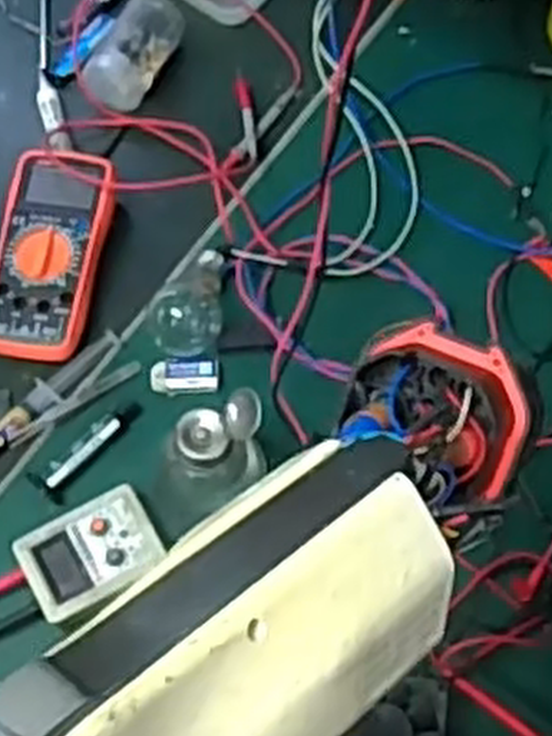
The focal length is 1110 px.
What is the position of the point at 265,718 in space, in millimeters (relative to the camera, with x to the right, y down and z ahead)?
(-3, 95, 298)

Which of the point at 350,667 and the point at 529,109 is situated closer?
the point at 350,667

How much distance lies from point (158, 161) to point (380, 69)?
0.209 m

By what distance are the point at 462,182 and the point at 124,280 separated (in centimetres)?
29.6

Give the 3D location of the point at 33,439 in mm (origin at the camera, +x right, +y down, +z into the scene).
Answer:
(-184, 55, 841)

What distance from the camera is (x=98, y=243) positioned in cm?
89.2

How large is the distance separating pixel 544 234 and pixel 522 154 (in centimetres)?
8.3

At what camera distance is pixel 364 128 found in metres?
0.952

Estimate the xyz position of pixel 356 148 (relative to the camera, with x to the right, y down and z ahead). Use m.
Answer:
(0.067, -0.183, 0.947)

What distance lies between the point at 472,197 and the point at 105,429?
14.36 inches

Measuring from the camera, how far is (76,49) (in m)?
0.995

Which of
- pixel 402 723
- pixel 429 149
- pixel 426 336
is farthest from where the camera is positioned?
pixel 429 149

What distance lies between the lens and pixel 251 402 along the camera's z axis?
0.742 meters

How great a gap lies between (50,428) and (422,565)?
55.7 cm

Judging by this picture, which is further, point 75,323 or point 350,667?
point 75,323

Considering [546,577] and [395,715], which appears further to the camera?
[546,577]

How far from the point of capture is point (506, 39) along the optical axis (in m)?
1.032

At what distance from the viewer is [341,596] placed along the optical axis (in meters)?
0.313

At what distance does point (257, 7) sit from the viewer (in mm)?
1033

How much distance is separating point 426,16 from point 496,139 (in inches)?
5.97

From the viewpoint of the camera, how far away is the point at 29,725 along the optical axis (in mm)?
253

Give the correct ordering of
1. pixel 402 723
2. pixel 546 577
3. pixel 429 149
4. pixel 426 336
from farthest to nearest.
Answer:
pixel 429 149 > pixel 546 577 > pixel 402 723 > pixel 426 336

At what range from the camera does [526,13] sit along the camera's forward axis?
1053mm
